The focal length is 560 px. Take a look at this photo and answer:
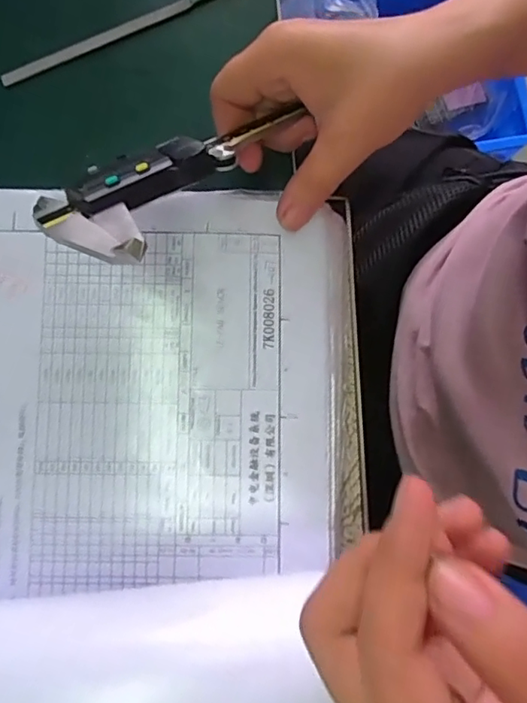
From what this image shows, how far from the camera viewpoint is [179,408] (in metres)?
0.269

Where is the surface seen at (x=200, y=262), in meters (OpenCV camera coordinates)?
(-0.031, -0.045, 0.268)

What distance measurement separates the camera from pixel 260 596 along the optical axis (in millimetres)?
249

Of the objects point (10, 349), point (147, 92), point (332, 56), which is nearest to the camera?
point (332, 56)

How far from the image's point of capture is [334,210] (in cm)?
28.3

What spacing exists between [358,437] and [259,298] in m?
0.087

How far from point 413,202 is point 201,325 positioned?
223mm

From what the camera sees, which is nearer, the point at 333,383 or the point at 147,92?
the point at 333,383

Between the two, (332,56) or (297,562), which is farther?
(297,562)

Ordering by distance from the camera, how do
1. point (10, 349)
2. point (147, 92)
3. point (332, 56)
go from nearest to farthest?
point (332, 56), point (10, 349), point (147, 92)

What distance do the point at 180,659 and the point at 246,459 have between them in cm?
8.0

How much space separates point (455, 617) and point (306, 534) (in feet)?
0.402

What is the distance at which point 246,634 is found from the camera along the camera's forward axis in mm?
241

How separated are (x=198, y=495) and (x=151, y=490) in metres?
0.022

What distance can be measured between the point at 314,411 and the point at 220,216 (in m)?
0.104

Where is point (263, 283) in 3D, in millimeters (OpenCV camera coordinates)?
(0, -35, 269)

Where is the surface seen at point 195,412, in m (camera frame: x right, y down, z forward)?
(-0.032, 0.026, 0.270)

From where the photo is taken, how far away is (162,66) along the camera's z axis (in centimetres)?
30.0

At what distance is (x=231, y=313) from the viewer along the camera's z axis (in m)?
0.269

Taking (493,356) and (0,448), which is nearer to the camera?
(0,448)

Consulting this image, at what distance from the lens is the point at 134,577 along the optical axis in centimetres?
27.3

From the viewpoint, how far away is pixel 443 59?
22.8 cm

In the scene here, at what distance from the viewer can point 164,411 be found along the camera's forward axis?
0.270 m
